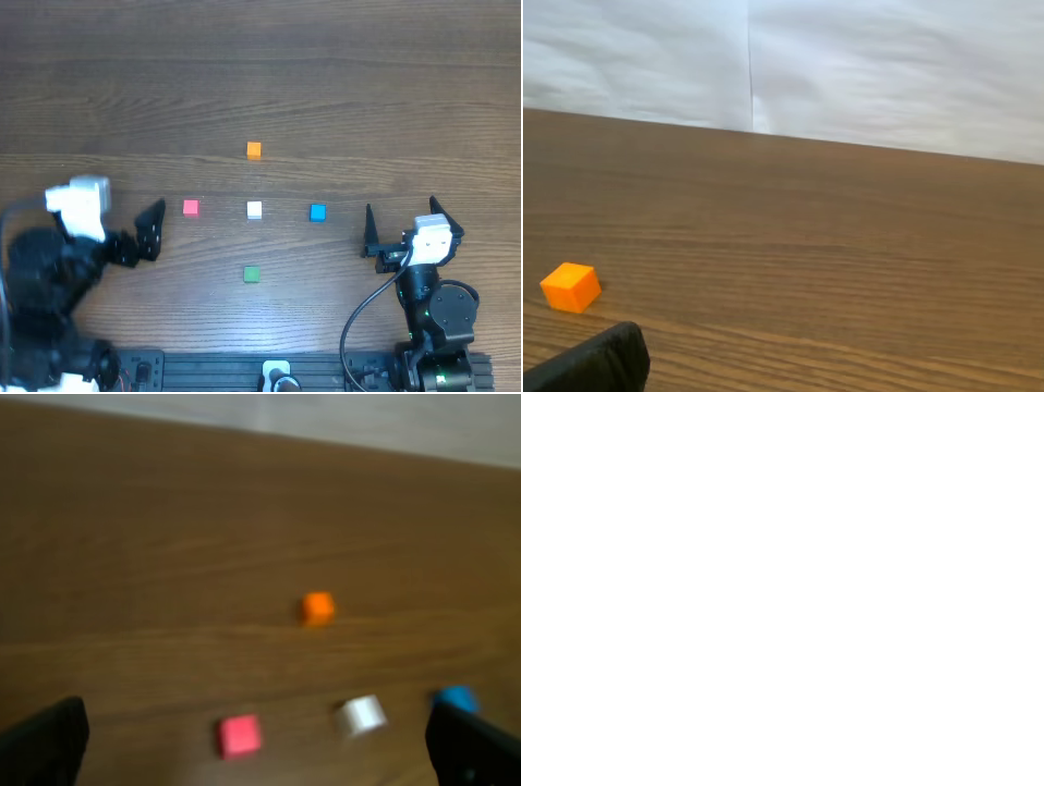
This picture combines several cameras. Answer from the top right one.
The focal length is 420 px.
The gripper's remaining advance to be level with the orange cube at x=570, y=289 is 14.7 cm.
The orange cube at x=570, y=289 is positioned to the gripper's left.
